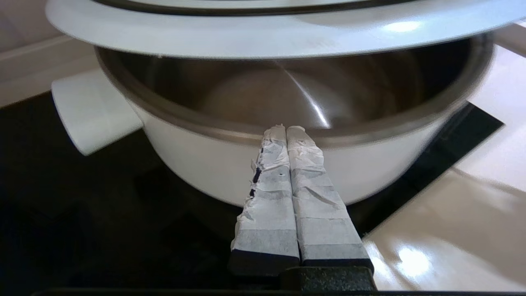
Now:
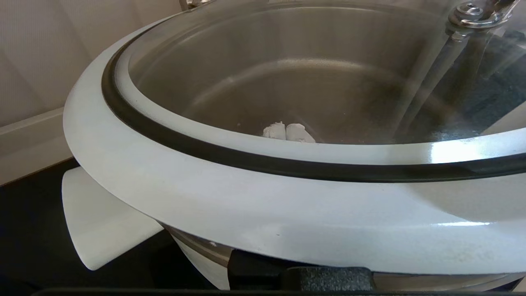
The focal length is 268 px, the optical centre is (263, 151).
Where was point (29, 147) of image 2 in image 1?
[11, 79]
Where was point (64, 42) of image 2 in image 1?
out of view
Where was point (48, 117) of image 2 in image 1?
[27, 49]
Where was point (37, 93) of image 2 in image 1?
[13, 24]
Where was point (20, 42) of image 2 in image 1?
out of view
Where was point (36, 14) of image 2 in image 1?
out of view
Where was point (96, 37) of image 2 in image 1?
out of view
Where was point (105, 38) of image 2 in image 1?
out of view
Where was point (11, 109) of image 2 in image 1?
out of view
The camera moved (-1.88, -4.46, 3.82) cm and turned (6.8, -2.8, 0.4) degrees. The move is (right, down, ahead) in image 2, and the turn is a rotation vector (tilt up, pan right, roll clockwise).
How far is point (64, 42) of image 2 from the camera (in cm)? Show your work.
Match in image 1: out of view, so can't triangulate
Estimated depth ≈ 31.2 cm
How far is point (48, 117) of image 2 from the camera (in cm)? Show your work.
Match in image 1: (27, 49)
Lens distortion: small
With the camera's turn undone = (27, 49) rotated by (-6.8, 2.8, -0.4) degrees = (56, 89)
Shift in y = 89 - 117 = -28 px
Pixels from centre = 89 - 151 = -62 px
Depth = (focal length × move down - pixels from centre × move ahead) / shift = (268 × (-4.46) - (-62) × 3.82) / (-28) = (-1195.28 - (-236.84)) / (-28) = -958.44 / (-28) = 34.2 cm
